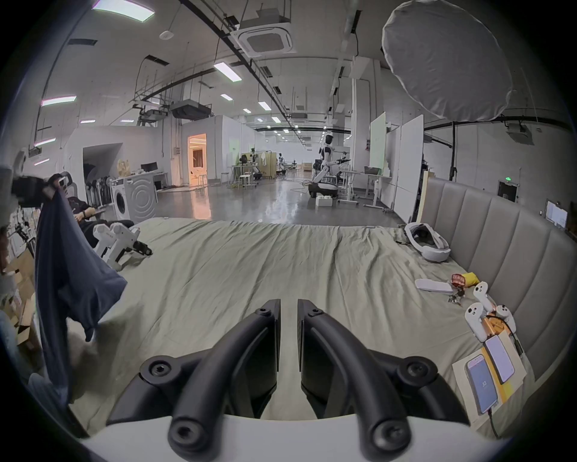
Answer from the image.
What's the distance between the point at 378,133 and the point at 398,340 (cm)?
424.9 centimeters

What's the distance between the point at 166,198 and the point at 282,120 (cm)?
548.6 centimeters

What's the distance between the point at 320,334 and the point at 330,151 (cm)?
411.2 centimeters

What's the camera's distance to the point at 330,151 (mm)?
3598 millimeters

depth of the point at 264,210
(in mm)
3231 millimeters

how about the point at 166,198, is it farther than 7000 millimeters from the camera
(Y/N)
N

